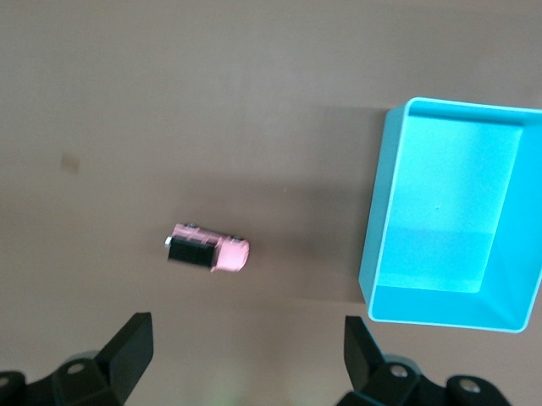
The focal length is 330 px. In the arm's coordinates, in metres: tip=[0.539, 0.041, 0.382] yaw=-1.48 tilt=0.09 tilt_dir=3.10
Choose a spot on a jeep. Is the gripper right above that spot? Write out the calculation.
Jeep: pixel (207, 248)
Going straight down, the gripper lands at: (266, 193)
Error right in the picture ~ -0.085 m
Error up in the picture ~ -0.068 m
Picture right, in the arm's axes = (cos(yaw), sin(yaw)) = (cos(-1.48), sin(-1.48)) = (0.091, -0.996)
Picture up, in the arm's axes = (-sin(yaw), cos(yaw)) = (0.996, 0.091)
Move = error right * picture right + error up * picture up = -0.085 * (0.091, -0.996) + (-0.068) * (0.996, 0.091) = (-0.075, 0.078) m
Goal = tip + move = (0.539, 0.041) + (-0.075, 0.078) = (0.464, 0.119) m
Length of the move = sqrt((-0.075)**2 + 0.078**2) = 0.108 m
Lined up (within 0.02 m)? 0.108 >= 0.02, so no
